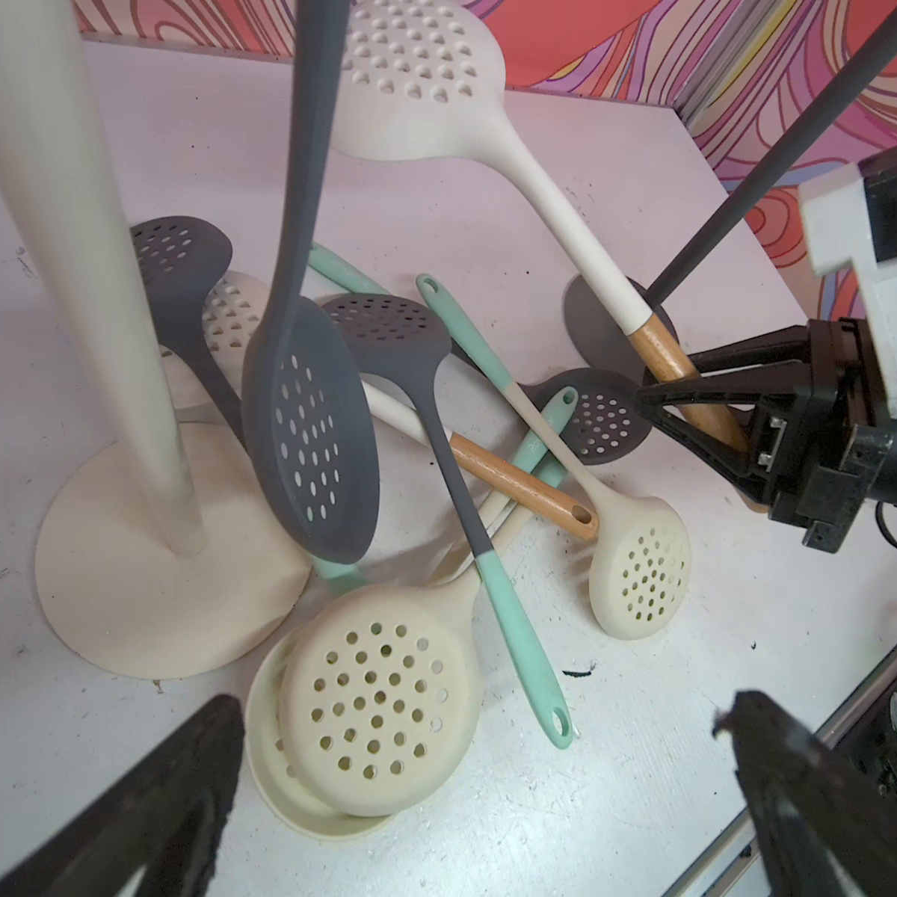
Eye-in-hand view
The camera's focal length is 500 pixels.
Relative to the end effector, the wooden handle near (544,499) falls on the right.
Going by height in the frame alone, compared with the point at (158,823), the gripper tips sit higher.
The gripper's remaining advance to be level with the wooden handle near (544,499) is 23.0 centimeters.
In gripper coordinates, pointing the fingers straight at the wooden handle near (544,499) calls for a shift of 4.1 centimeters to the right and 10.3 centimeters down.
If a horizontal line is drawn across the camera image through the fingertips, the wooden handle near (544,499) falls above it.
